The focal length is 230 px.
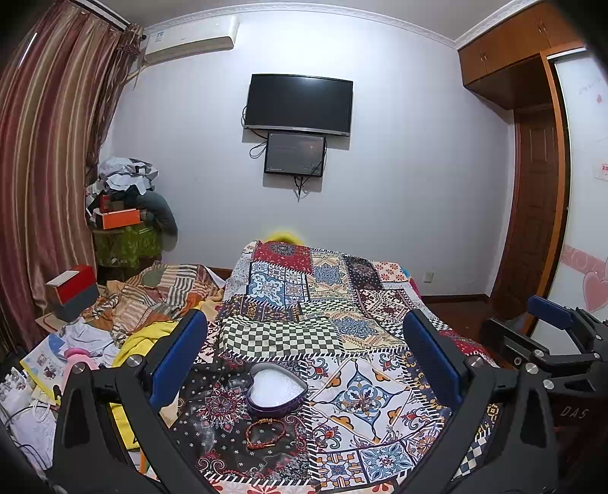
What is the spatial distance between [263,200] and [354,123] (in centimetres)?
87.1

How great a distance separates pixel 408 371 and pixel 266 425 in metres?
0.29

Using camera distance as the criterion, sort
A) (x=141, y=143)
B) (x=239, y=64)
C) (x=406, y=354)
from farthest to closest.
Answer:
1. (x=141, y=143)
2. (x=239, y=64)
3. (x=406, y=354)

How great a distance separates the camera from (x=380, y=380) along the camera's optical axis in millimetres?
366

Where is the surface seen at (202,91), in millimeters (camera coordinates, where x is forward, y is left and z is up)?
(1387, 791, 1179)

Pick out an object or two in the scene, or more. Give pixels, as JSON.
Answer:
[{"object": "red bracelet", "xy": [266, 433]}]

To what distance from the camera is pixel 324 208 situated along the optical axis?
1.66 metres

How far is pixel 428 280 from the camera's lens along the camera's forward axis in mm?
1845

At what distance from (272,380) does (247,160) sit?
4.948 ft

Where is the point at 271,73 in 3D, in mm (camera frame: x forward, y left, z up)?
(1373, 251, 1269)

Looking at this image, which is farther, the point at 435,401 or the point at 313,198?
the point at 313,198

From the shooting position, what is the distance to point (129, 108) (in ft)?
4.45

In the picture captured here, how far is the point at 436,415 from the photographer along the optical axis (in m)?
0.24

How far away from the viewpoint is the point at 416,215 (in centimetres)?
168.2

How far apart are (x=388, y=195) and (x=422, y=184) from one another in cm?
31.0

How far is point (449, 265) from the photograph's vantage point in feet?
5.95

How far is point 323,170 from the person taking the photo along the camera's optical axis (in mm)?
1522

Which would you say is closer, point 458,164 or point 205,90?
point 205,90
